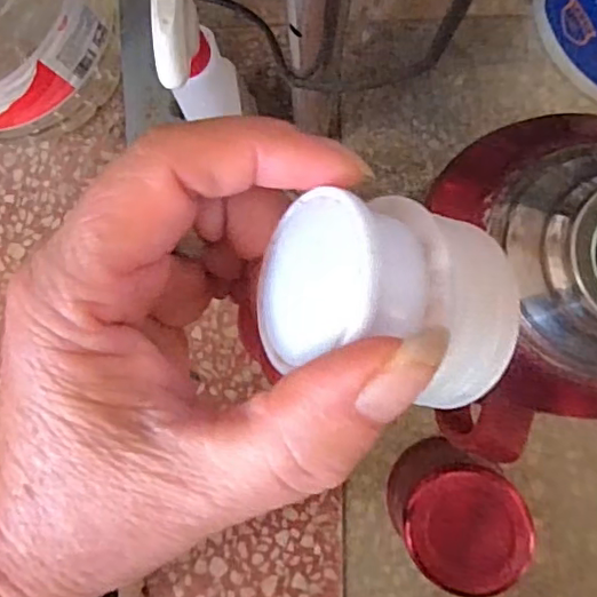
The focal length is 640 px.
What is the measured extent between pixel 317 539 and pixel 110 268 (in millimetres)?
568

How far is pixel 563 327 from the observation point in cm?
29.5

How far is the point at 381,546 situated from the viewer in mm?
639

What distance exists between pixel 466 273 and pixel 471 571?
1.622ft

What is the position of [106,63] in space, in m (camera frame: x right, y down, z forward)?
(-0.191, -0.235, 0.584)

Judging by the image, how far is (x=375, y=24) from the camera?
0.626 metres

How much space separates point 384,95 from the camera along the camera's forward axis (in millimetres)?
624

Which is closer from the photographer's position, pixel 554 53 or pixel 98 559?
pixel 98 559

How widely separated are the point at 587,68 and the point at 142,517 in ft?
1.928

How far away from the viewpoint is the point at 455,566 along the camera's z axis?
1.851ft

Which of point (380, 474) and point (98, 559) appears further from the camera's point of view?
point (380, 474)

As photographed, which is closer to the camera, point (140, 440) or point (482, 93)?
point (140, 440)

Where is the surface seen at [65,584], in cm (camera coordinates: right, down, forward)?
(-5.0, 5.8, 14.1)

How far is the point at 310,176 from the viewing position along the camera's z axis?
0.127 m

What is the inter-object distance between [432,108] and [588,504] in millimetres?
381

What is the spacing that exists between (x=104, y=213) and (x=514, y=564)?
534 mm

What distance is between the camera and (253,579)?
644mm

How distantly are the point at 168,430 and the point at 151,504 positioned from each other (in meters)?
0.014

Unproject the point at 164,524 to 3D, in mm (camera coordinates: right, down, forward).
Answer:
(-26, 41, 126)

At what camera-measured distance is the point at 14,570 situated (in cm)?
14.0

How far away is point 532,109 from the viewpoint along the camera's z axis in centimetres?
63.1
